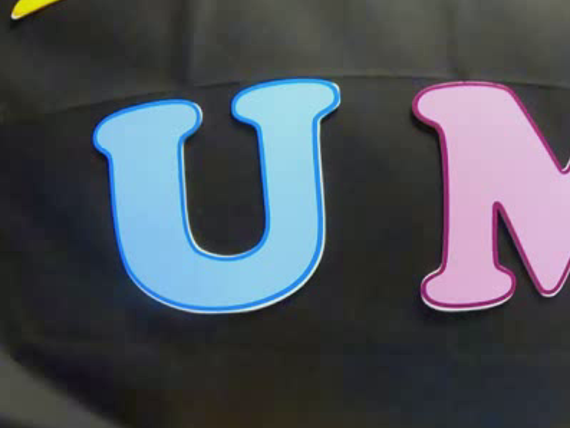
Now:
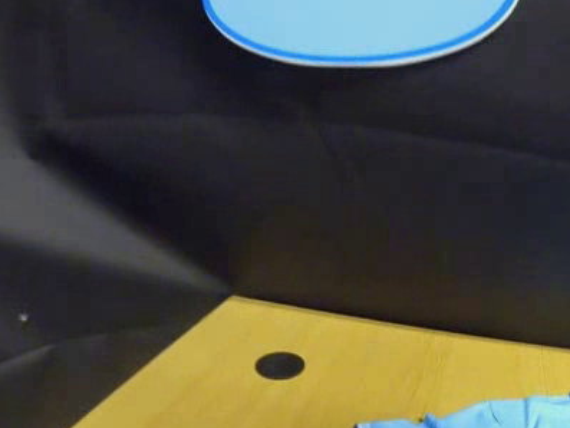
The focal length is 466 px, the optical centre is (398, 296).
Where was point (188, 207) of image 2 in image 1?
[140, 400]
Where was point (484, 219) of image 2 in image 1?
[337, 396]
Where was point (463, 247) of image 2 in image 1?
[329, 416]
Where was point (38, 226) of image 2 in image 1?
[32, 411]
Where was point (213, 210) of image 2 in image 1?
[157, 402]
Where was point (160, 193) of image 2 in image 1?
[118, 390]
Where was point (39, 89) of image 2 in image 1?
[16, 307]
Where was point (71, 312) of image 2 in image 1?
out of view
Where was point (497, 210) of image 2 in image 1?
[344, 389]
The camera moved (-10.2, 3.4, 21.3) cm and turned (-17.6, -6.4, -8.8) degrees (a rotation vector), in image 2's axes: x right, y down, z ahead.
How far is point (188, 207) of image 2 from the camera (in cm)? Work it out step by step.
Same point in image 1: (140, 400)
Lens distortion: too large to triangulate
Depth by eye ≈ 46.9 cm
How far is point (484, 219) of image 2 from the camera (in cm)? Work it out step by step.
Same point in image 1: (337, 396)
Lens distortion: too large to triangulate
Depth by eye ≈ 43.1 cm
